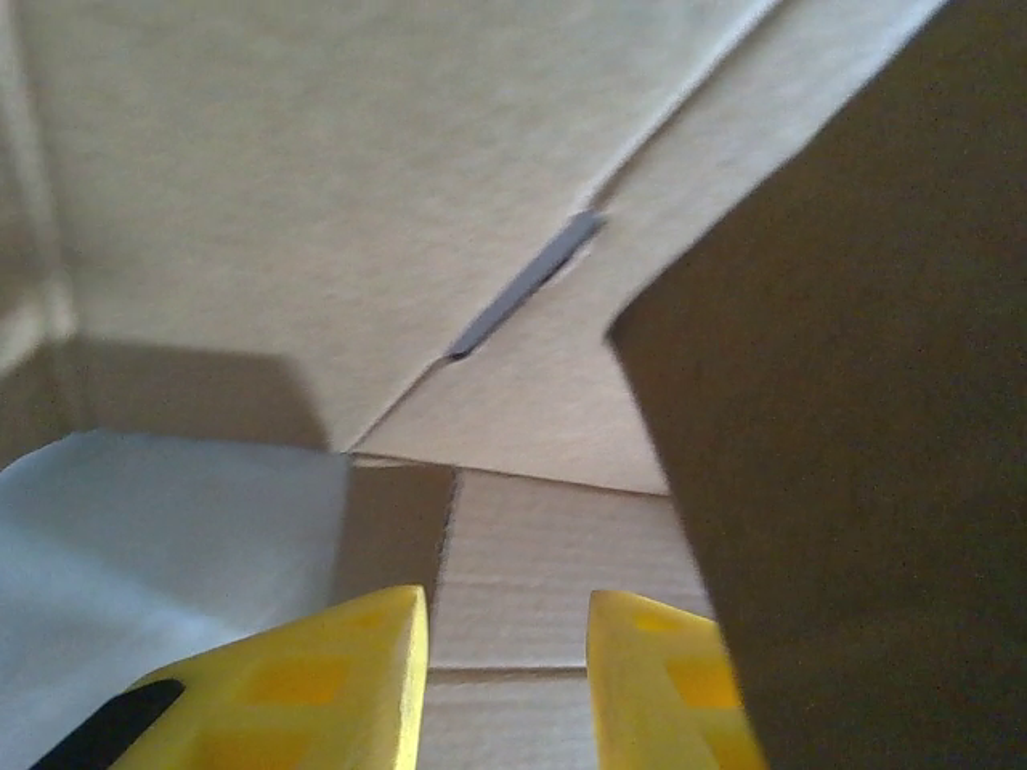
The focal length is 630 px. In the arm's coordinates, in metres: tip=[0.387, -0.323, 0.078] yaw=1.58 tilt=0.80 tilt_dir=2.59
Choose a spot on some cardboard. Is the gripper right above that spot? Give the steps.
Cardboard: at (539, 405)
Where the gripper would land: (384, 583)
Gap right in the image: about 0.013 m
Gap up in the image: about 0.035 m
Image right, in the arm's axes = (cos(yaw), sin(yaw)) = (cos(1.58), sin(1.58)) = (-0.009, 1.000)
Image up, in the arm's axes = (-sin(yaw), cos(yaw)) = (-1.000, -0.009)
Move = gap right * image right + gap up * image up = 0.013 * (-0.009, 1.000) + 0.035 * (-1.000, -0.009) = (-0.035, 0.013) m
New position = tip + move = (0.387, -0.323) + (-0.035, 0.013) = (0.352, -0.310) m
Length of the move = sqrt((-0.035)^2 + 0.013^2) = 0.037 m
Lined up (within 0.02 m)? 0.037 >= 0.02, so no
